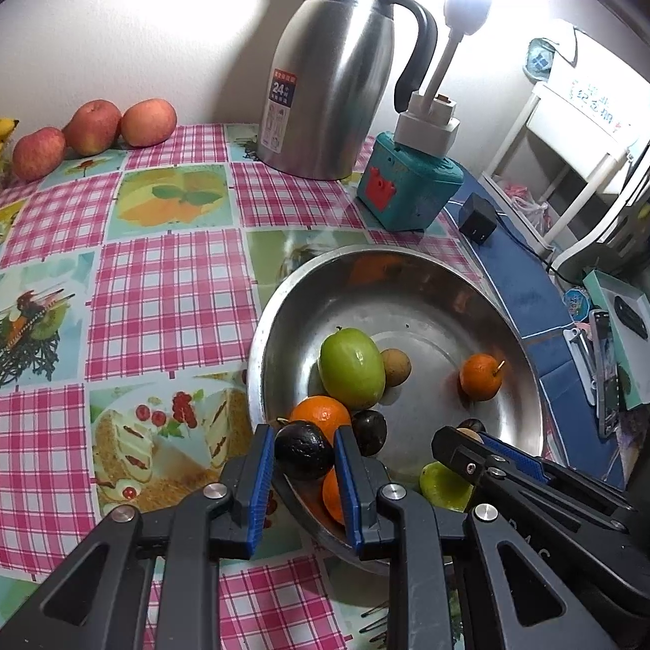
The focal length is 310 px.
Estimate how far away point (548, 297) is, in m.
0.324
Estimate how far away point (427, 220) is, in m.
0.280
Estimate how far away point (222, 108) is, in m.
0.317
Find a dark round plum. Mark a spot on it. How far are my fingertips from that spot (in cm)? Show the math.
Where the fingertips would meet: at (299, 432), depth ≈ 13.1 cm
Dark round plum: at (304, 450), depth ≈ 11.0 cm
Forward = object depth - fingertip depth = 11.0 - 13.1 = -2.1 cm
Right of the fingertips ≈ 0.2 cm
Down from the fingertips ≈ 0.2 cm
Total distance = √(forward² + right² + down²) = √((-2.1)² + 0.2² + 0.2²) = 2.1 cm
